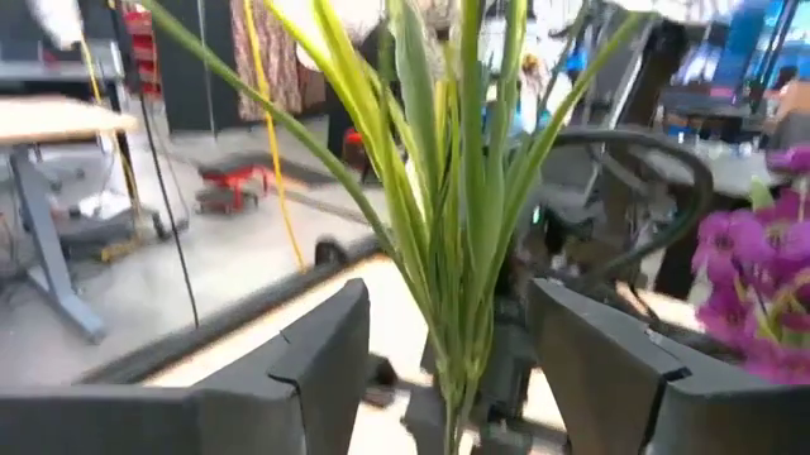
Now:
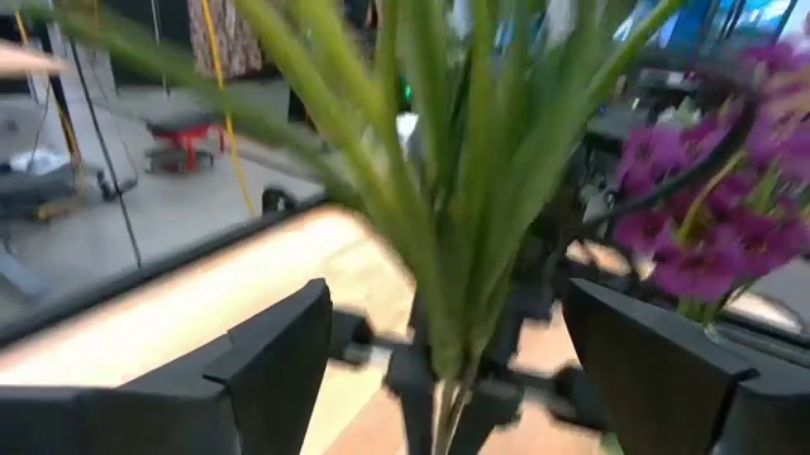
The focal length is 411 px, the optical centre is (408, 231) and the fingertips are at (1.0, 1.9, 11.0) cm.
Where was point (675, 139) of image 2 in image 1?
[757, 232]
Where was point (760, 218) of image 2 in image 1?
out of view
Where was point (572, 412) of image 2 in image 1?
out of view
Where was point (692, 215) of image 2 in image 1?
[780, 305]
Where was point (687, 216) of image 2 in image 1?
[775, 305]
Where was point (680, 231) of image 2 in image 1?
[766, 319]
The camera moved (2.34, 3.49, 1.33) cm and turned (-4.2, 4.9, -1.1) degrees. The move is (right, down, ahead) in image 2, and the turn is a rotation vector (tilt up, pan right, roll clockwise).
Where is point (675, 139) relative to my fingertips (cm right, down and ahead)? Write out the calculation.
Same point in image 1: (757, 232)
Lens distortion: small
Corrected for the turn = (757, 232) rotated by (4.2, -4.9, 1.1) degrees = (701, 209)
Parallax in y = 209 - 139 = 70 px
Pixels from centre = 209 - 231 = -22 px
Depth = (focal length · move down - pixels from centre · move ahead) / parallax = (411 · 3.49 - (-22) · 1.33) / 70 = (1434.39 - (-29.26)) / 70 = 1463.65 / 70 = 20.9 cm
Right of the camera = (x - centre x) · depth / focal length = (675 - 408) · 20.9 / 411 = 13.6 cm
Down from the camera = (y - centre y) · depth / focal length = (139 - 231) · 20.9 / 411 = -4.7 cm
From the fingertips = (right, down, depth) - fingertips = (13.6, -4.7, 20.9) - (1.0, 1.9, 11.0) = (12.6, -6.6, 9.9) cm
Between the fingers? no
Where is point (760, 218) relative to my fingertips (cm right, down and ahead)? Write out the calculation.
Same point in image 1: out of view, so can't triangulate
Depth ≈ 19.9 cm
Right of the camera ≈ 17.3 cm
Down from the camera ≈ -0.6 cm
From the fingertips = (right, down, depth) - fingertips = (17.3, -0.6, 19.9) - (1.0, 1.9, 11.0) = (16.3, -2.5, 8.9) cm
Between the fingers? no
